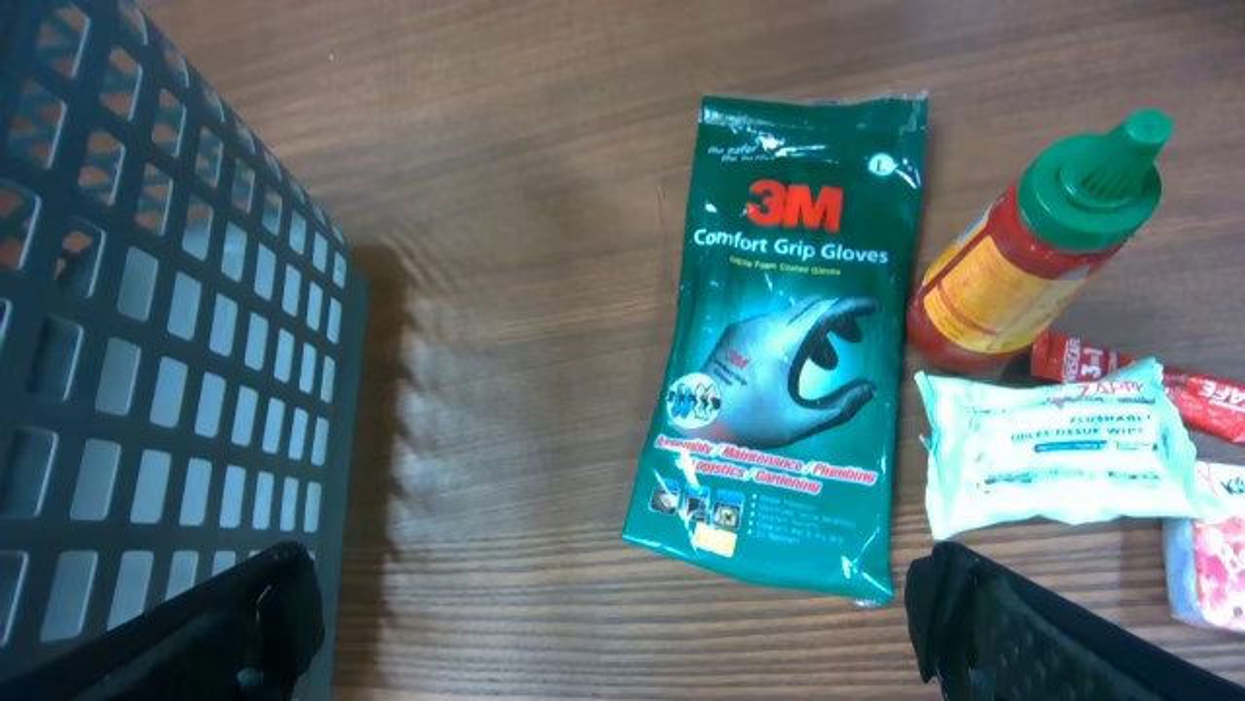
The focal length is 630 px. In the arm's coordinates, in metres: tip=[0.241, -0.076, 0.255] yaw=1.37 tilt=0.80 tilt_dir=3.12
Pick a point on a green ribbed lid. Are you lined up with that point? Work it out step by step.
Green ribbed lid: pixel (1092, 187)
Where the gripper would land, going straight down: (708, 572)
Offset right in the image ≈ 0.140 m
Offset up in the image ≈ 0.122 m
Image right, in the arm's axes = (cos(yaw), sin(yaw)) = (cos(1.37), sin(1.37)) = (0.199, 0.980)
Image up, in the arm's axes = (-sin(yaw), cos(yaw)) = (-0.980, 0.199)
Move = offset right * image right + offset up * image up = 0.140 * (0.199, 0.980) + 0.122 * (-0.980, 0.199) = (-0.092, 0.161) m
Target = tip + move = (0.241, -0.076) + (-0.092, 0.161) = (0.149, 0.085) m
Length of the move = sqrt((-0.092)^2 + 0.161^2) = 0.185 m
Lined up (within 0.02 m)? 0.185 >= 0.02, so no
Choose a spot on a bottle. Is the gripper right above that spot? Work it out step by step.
Bottle: pixel (1000, 283)
Where the gripper would land, going straight down: (708, 572)
Offset right in the image ≈ 0.129 m
Offset up in the image ≈ 0.114 m
Image right, in the arm's axes = (cos(yaw), sin(yaw)) = (cos(1.37), sin(1.37)) = (0.199, 0.980)
Image up, in the arm's axes = (-sin(yaw), cos(yaw)) = (-0.980, 0.199)
Move = offset right * image right + offset up * image up = 0.129 * (0.199, 0.980) + 0.114 * (-0.980, 0.199) = (-0.086, 0.149) m
Target = tip + move = (0.241, -0.076) + (-0.086, 0.149) = (0.155, 0.073) m
Length of the move = sqrt((-0.086)^2 + 0.149^2) = 0.172 m
Lined up (within 0.02 m)? 0.172 >= 0.02, so no
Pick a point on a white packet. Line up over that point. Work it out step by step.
White packet: pixel (1074, 454)
Where the gripper would land, going straight down: (708, 572)
Offset right in the image ≈ 0.175 m
Offset up in the image ≈ 0.053 m
Image right, in the arm's axes = (cos(yaw), sin(yaw)) = (cos(1.37), sin(1.37)) = (0.199, 0.980)
Image up, in the arm's axes = (-sin(yaw), cos(yaw)) = (-0.980, 0.199)
Move = offset right * image right + offset up * image up = 0.175 * (0.199, 0.980) + 0.053 * (-0.980, 0.199) = (-0.017, 0.182) m
Target = tip + move = (0.241, -0.076) + (-0.017, 0.182) = (0.224, 0.106) m
Length of the move = sqrt((-0.017)^2 + 0.182^2) = 0.183 m
Lined up before moving (within 0.02 m)? 0.183 >= 0.02, so no
